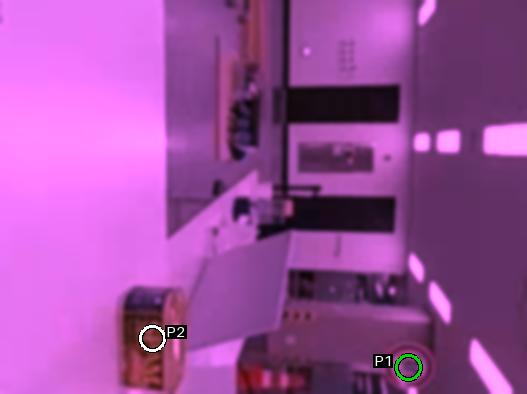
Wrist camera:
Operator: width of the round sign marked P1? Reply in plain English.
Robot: I'd say 0.45 m.
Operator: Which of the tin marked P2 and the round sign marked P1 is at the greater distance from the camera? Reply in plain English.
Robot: the round sign
